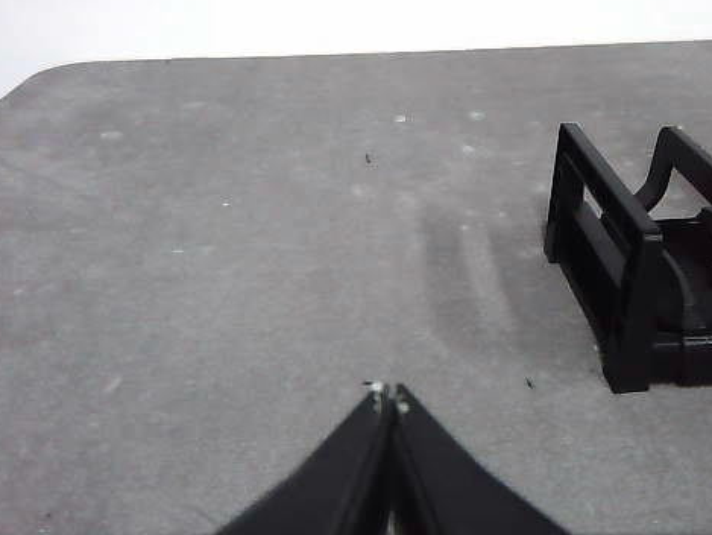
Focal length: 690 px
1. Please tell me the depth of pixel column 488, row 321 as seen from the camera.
Approx. 13.4 in
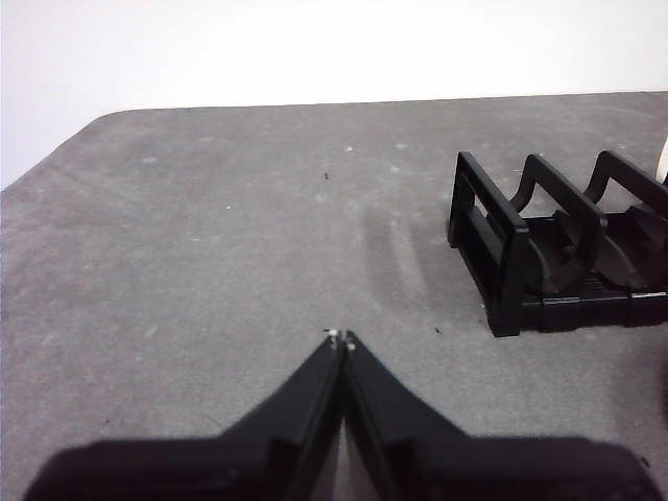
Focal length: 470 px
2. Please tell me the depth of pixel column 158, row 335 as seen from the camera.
Approx. 12.0 in
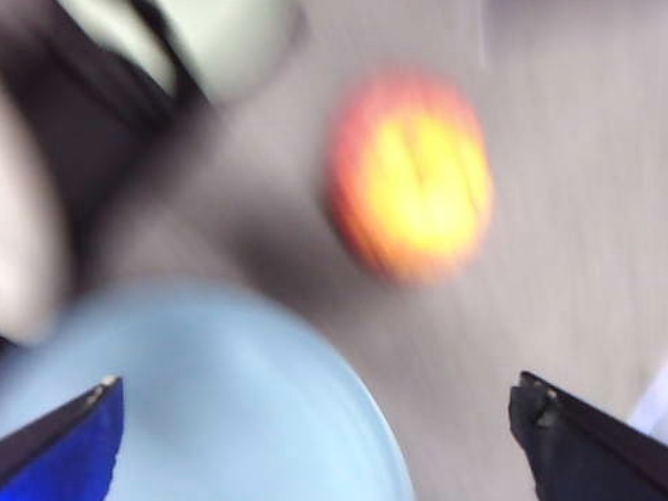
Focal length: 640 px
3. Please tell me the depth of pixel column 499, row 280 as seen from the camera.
Approx. 11.6 in
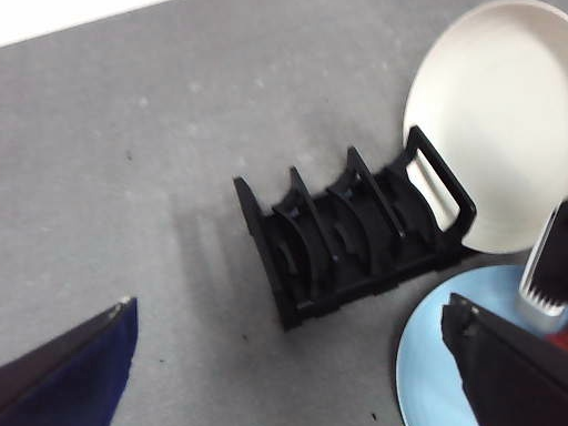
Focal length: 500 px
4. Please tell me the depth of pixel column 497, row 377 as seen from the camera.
Approx. 4.1 in
